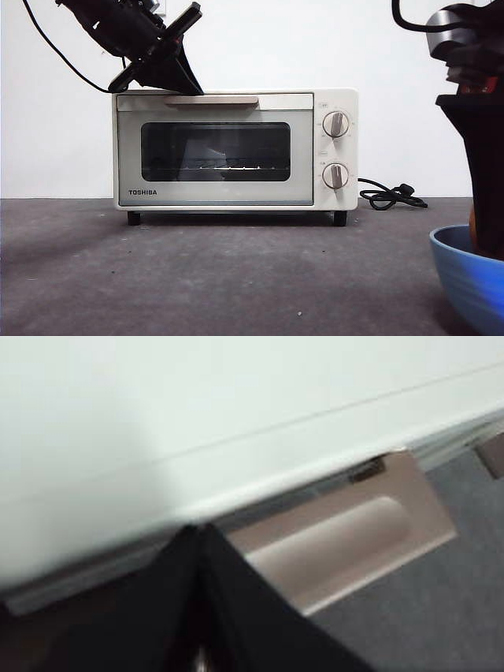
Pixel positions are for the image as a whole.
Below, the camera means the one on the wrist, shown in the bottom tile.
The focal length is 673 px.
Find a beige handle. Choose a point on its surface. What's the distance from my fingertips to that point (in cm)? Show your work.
Where the fingertips would meet: at (203, 573), depth ≈ 12.3 cm
Beige handle: at (351, 529), depth ≈ 17.1 cm
Ahead = object depth − fingertip depth = 17.1 − 12.3 = 4.8 cm
Right of the fingertips ≈ 3.8 cm
Down from the fingertips ≈ 0.0 cm
Total distance = √(ahead² + right² + down²) = √(4.8² + 3.8² + 0.0²) = 6.1 cm
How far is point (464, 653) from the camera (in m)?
0.42
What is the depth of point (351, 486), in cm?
17.5
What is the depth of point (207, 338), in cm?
15.0
